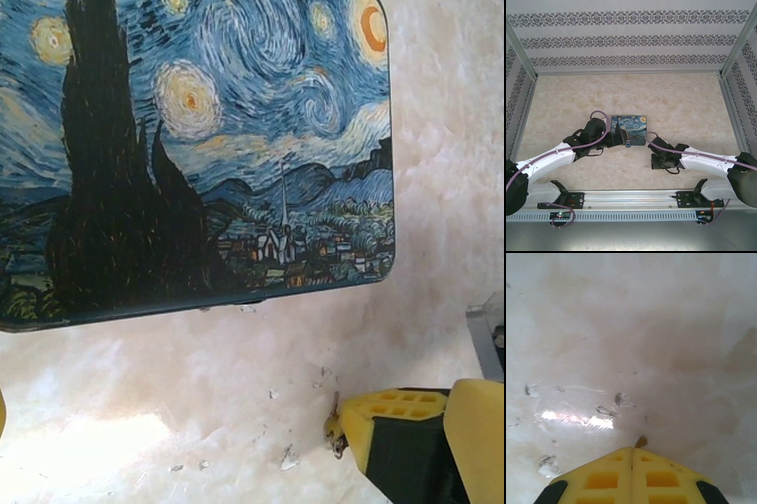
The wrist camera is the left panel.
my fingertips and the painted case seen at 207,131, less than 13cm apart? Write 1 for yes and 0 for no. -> 1
